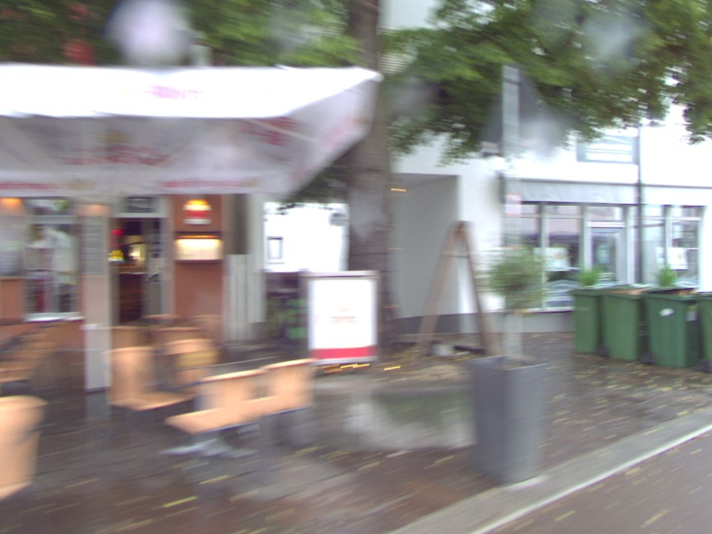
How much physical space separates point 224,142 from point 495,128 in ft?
9.76

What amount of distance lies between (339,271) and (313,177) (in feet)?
6.21

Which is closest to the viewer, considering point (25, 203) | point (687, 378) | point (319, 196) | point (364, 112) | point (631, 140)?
point (364, 112)

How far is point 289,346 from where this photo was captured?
5973 mm

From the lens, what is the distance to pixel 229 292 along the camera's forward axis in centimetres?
1082

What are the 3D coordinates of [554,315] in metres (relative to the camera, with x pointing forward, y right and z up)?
(13.29, 4.10, -0.98)

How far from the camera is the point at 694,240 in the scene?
1541 centimetres

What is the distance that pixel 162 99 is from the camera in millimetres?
3426

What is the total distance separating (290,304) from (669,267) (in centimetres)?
1098

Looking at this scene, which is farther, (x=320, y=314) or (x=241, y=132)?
(x=241, y=132)

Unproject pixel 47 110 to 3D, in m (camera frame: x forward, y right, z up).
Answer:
(3.27, -1.73, 0.84)

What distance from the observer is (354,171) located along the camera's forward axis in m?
6.25

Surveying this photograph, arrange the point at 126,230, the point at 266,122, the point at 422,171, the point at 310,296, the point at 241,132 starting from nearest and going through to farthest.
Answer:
the point at 310,296, the point at 266,122, the point at 241,132, the point at 422,171, the point at 126,230

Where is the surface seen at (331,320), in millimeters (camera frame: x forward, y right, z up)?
(5375, -223, -449)

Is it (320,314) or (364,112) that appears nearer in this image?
(364,112)

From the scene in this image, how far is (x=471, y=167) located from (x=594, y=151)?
3129 millimetres

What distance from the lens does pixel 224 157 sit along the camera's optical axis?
7054 millimetres

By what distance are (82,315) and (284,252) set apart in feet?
48.4

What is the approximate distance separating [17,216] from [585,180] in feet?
35.8

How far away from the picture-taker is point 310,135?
570 cm

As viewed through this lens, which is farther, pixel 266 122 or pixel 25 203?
pixel 25 203

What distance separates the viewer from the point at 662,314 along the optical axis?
9.39 m

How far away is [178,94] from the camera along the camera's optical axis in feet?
11.3
